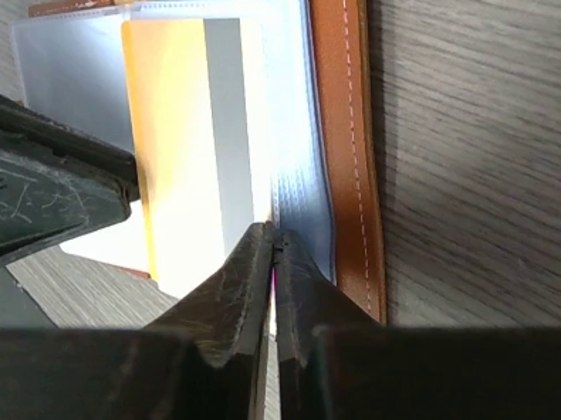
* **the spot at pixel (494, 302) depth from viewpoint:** 12 cm
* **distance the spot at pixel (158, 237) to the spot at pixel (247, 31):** 8 cm
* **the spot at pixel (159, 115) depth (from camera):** 16 cm
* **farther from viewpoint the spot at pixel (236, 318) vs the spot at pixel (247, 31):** the spot at pixel (247, 31)
